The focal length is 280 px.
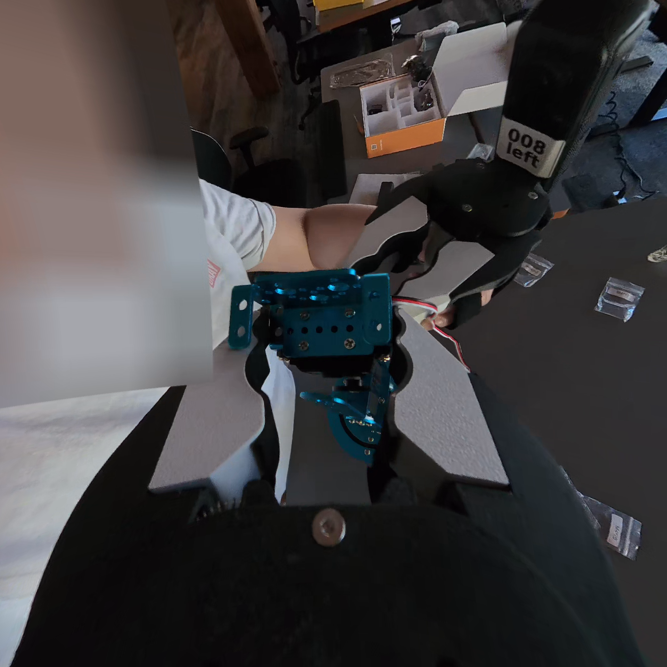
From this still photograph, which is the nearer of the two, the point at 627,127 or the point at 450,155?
the point at 450,155

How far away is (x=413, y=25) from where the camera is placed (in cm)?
267.7

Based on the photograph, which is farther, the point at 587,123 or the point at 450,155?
the point at 450,155

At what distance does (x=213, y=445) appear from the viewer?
6.9 cm

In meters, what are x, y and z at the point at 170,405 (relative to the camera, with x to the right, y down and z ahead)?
(-0.047, 0.021, 0.080)

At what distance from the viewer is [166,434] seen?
0.234 ft

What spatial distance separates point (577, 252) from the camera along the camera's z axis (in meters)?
0.43

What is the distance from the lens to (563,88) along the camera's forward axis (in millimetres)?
129

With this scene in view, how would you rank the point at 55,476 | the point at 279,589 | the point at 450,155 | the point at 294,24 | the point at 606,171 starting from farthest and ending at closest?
the point at 294,24
the point at 606,171
the point at 450,155
the point at 55,476
the point at 279,589

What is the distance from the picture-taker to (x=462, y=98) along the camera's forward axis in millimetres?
938

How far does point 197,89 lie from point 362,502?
15.062ft

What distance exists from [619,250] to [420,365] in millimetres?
529

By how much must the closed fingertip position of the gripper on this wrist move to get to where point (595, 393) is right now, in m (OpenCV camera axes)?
(0.336, 0.089, 0.204)

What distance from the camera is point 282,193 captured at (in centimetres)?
152.4

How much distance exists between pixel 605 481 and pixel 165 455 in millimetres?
460

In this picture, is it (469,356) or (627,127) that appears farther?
(627,127)

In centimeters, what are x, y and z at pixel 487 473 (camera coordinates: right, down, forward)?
(3.4, 3.1, 6.3)

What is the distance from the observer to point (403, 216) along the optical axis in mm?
183

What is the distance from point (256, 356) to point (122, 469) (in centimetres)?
4.9

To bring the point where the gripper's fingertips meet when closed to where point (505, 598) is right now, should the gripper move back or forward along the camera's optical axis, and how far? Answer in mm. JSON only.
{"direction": "back", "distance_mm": 111}

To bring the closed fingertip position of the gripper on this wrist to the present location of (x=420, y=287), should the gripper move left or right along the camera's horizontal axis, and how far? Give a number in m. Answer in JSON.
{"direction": "right", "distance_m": 0.052}

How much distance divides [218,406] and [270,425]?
1.6 cm

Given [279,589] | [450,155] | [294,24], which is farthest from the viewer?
[294,24]

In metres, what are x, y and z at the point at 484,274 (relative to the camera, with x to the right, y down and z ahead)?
(0.087, -0.034, 0.161)

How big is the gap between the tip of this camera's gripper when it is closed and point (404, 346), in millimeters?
59

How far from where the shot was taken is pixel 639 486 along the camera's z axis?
0.32 meters

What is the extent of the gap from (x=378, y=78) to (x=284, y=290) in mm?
1714
